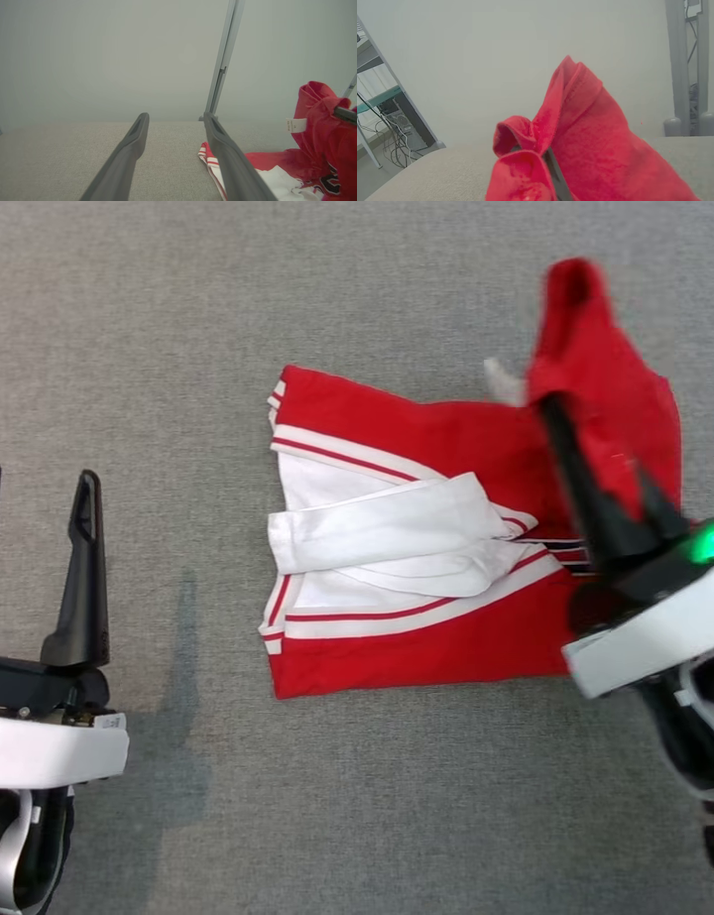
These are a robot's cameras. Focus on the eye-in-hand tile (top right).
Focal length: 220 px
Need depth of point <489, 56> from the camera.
71.8 centimetres

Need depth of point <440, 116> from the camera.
96.4 centimetres

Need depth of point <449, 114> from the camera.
93.4 centimetres

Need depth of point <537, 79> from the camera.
67.9 centimetres

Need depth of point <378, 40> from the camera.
92.0 centimetres

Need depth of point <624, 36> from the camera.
53.4 centimetres

